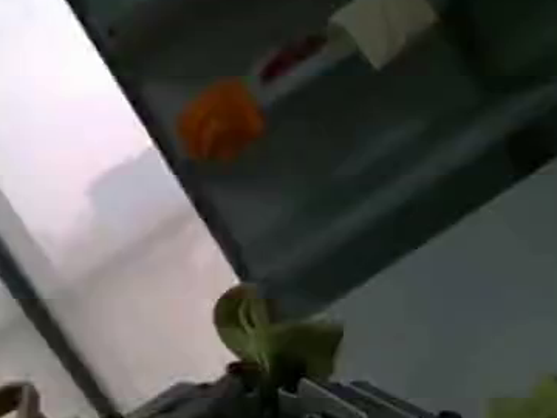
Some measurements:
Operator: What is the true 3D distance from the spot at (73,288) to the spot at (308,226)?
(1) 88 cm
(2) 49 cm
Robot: (1)
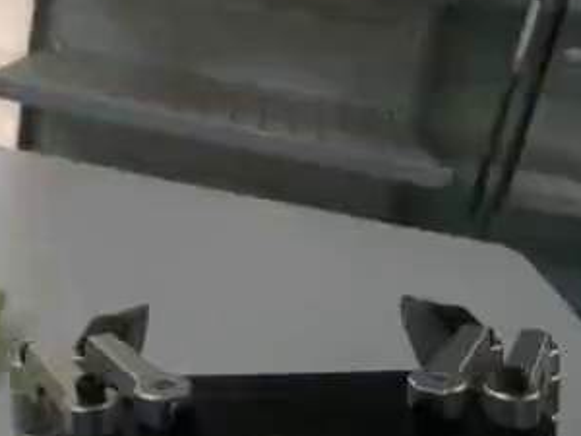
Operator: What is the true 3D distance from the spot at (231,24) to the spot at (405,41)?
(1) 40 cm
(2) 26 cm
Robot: (1)
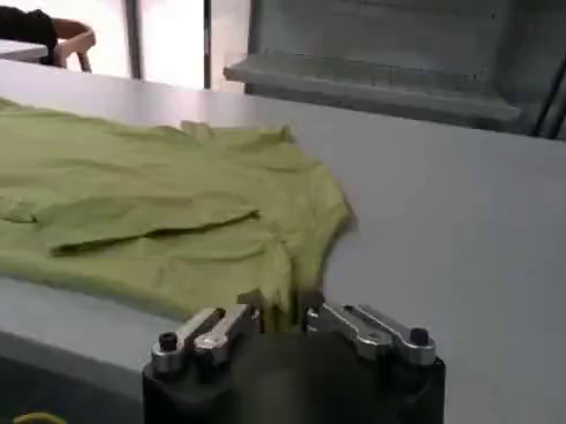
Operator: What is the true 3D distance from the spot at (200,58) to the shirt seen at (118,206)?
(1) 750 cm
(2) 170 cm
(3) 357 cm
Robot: (2)
